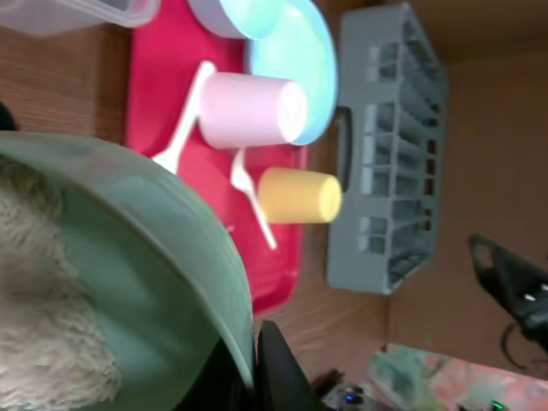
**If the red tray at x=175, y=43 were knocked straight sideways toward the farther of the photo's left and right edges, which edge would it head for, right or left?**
right

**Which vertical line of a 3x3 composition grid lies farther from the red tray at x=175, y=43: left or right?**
right

